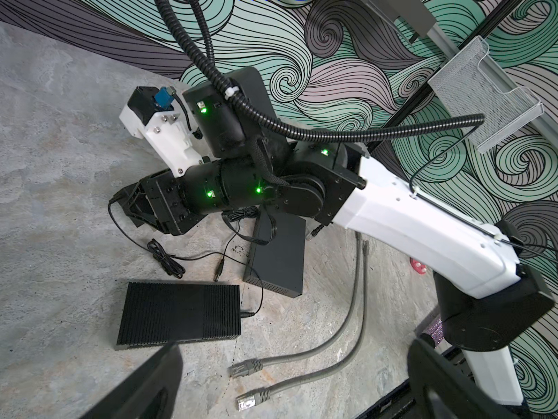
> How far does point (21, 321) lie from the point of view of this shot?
roughly 25.7 centimeters
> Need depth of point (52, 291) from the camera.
roughly 28.1 centimeters
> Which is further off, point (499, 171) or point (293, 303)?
point (499, 171)
